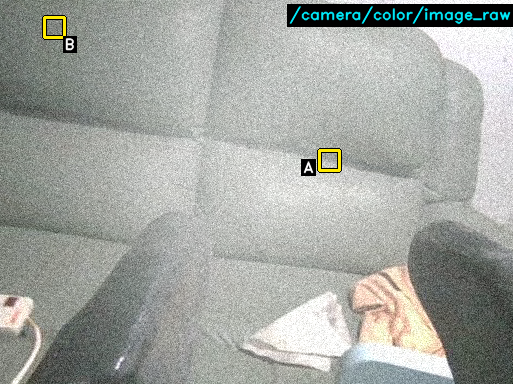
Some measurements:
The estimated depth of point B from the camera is 86.9 cm.
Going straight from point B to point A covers 60.1 cm.
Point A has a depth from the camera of 95.7 cm.
